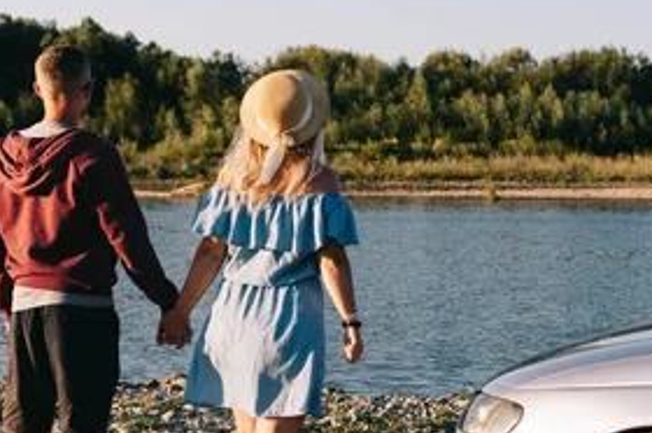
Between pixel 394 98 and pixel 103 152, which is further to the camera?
pixel 394 98

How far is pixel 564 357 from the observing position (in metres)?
4.90

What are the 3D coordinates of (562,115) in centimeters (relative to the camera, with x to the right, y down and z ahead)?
(910, -392, 5250)

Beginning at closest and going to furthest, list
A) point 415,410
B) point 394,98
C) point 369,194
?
point 415,410, point 369,194, point 394,98

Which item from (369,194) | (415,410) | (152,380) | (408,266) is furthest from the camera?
(369,194)

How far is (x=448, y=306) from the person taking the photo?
16.7 metres

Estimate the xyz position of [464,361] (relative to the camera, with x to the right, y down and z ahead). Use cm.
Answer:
(129, 136, 1276)

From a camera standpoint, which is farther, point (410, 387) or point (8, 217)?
point (410, 387)

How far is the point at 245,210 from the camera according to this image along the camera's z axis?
5.15 m

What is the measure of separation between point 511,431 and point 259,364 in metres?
0.99

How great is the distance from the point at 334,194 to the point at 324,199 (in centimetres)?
8

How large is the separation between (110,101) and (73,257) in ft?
185

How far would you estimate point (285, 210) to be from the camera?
508 cm

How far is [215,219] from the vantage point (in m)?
5.16

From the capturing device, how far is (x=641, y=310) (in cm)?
1615

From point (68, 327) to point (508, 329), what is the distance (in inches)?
402

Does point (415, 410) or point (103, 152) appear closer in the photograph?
point (103, 152)

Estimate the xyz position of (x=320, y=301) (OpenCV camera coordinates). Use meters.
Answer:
(-0.02, 0.32, 5.20)

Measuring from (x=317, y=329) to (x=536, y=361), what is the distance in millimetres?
824

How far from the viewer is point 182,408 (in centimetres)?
957

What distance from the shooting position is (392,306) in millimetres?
16772

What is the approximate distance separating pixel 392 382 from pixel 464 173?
35.4 metres

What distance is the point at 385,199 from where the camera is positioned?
42.3 metres
